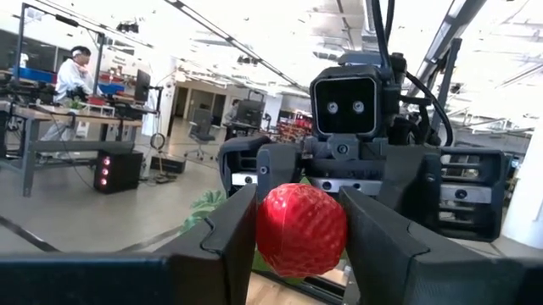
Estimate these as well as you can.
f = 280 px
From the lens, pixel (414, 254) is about 0.06 m away.
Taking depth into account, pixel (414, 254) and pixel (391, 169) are 0.11 m apart.
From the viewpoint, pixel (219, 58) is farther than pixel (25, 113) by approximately 2.49 m.
